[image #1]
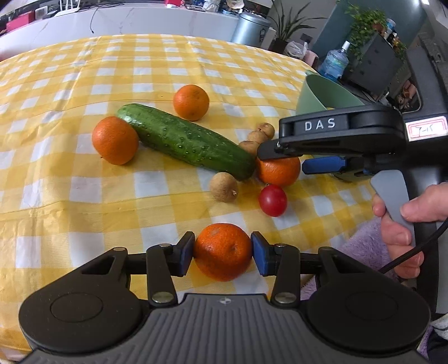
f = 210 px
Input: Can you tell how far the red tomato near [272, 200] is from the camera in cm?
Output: 19.0 cm
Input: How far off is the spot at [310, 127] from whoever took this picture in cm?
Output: 11.8 cm
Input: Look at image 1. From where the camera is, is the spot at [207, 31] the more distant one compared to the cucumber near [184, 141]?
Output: yes
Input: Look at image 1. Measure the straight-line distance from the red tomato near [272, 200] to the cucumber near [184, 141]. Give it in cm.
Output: 9.6 cm
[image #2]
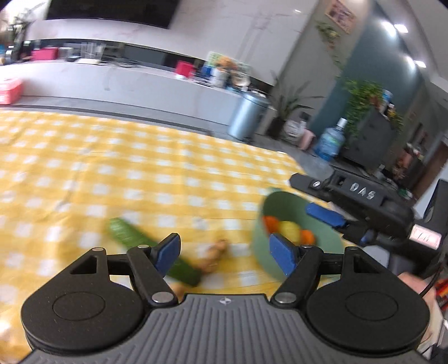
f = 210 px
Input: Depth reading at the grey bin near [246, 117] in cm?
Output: 161.7 cm
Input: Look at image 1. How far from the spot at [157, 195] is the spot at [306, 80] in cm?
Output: 24.8 cm
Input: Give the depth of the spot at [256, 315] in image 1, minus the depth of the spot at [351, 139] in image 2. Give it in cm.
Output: -230.6 cm
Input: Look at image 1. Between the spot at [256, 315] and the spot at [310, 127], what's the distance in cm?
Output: 10.8 cm
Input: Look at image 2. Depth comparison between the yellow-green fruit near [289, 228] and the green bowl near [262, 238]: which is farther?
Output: the yellow-green fruit
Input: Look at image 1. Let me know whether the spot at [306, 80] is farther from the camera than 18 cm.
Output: yes
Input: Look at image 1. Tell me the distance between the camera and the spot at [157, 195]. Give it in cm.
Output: 17.6 cm
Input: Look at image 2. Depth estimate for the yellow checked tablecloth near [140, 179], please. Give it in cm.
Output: 38.2 cm
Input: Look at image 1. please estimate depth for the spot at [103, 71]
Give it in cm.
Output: 25.6 cm
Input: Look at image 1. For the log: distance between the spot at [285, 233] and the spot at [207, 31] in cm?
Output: 171.7 cm
